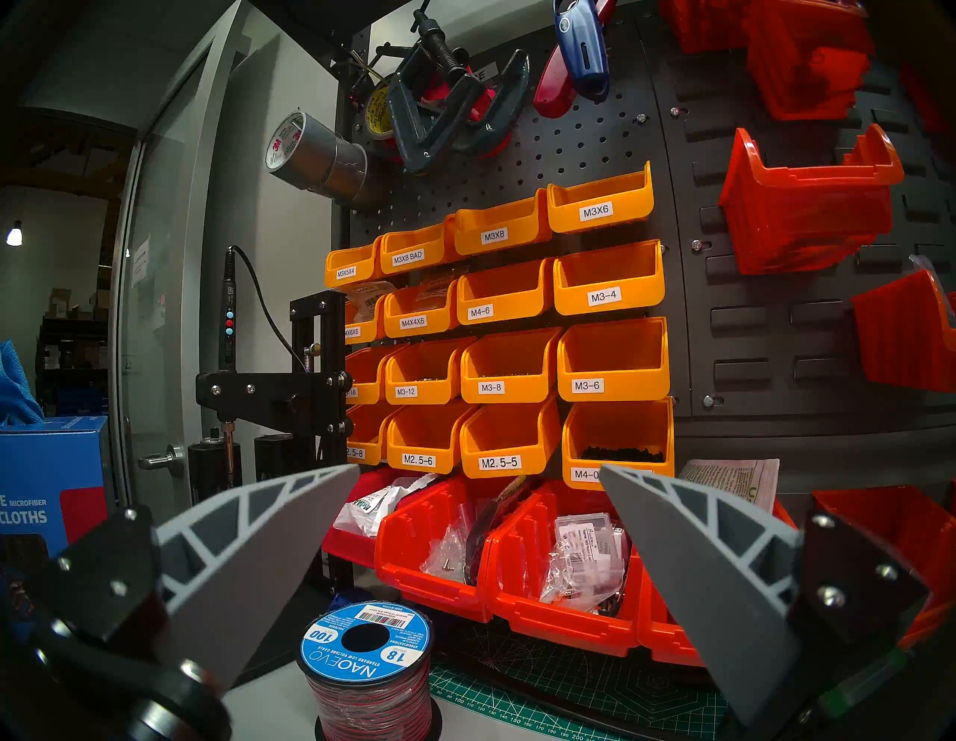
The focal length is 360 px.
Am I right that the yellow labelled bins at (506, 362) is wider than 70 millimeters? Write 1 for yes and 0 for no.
1
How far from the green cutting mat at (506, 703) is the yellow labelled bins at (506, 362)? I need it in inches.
12.4 inches or so.
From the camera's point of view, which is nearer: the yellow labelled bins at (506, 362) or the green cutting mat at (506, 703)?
The green cutting mat, I think.
